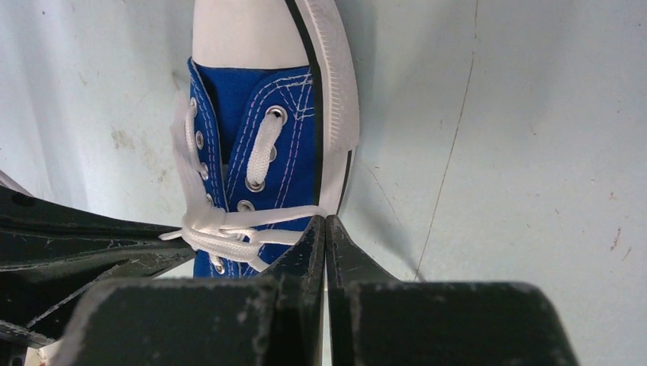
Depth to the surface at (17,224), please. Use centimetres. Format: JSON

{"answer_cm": 14.0}

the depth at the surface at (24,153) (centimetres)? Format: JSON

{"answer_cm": 43.7}

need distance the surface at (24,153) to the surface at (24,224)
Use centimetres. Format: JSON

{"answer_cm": 40.7}

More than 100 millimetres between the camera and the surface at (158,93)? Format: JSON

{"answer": true}

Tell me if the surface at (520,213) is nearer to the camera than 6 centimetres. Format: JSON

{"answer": false}

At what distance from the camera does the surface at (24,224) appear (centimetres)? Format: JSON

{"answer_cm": 14.2}

